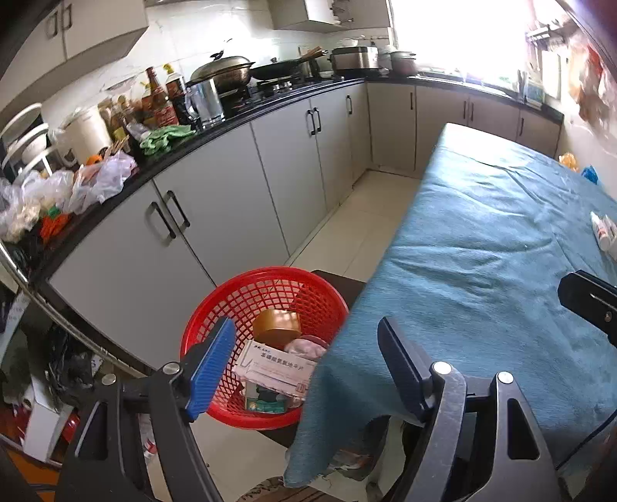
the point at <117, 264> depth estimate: 46.8 centimetres
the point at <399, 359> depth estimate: 8.4 centimetres
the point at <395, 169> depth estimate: 168.0 centimetres
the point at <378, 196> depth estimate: 151.8 centimetres
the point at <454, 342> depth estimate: 14.5 centimetres
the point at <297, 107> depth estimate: 86.3 centimetres
